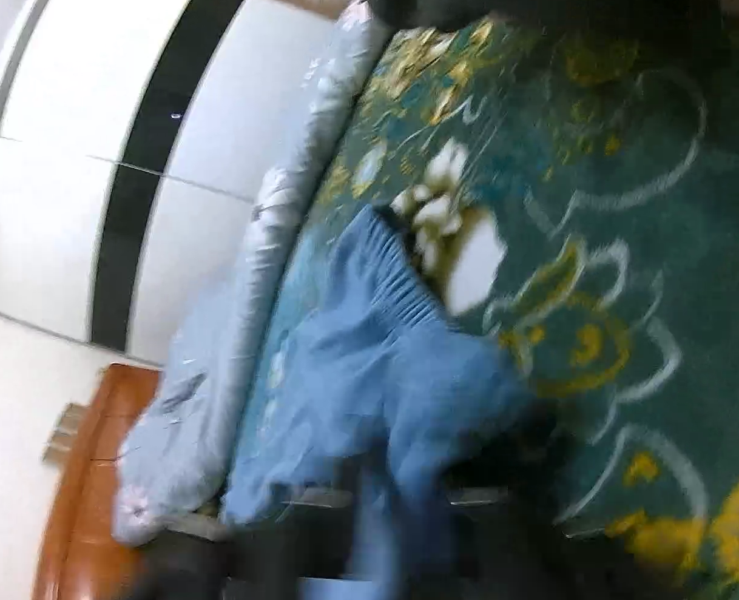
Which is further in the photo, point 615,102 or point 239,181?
point 239,181

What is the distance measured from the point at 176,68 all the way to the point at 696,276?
2.047 metres

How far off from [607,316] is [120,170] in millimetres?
2075

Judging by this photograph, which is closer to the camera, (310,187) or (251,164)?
(310,187)

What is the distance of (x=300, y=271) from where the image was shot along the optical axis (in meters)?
0.609

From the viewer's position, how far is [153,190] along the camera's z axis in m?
1.614

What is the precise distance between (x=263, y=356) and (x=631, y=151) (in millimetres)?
655

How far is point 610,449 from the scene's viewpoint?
100 mm

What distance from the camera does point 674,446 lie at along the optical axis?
7.9cm

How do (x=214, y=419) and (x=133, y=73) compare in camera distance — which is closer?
(x=214, y=419)

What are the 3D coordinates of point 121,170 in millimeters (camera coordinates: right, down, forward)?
(-1273, -686, 1518)

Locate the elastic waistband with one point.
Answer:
[392,275]

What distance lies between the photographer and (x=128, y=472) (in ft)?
2.698

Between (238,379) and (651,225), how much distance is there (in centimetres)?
75.0

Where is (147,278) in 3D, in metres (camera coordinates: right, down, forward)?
(-1.213, -0.140, 1.770)

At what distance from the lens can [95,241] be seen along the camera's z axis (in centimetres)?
160.8

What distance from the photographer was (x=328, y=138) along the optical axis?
0.596 metres

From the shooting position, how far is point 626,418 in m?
0.099
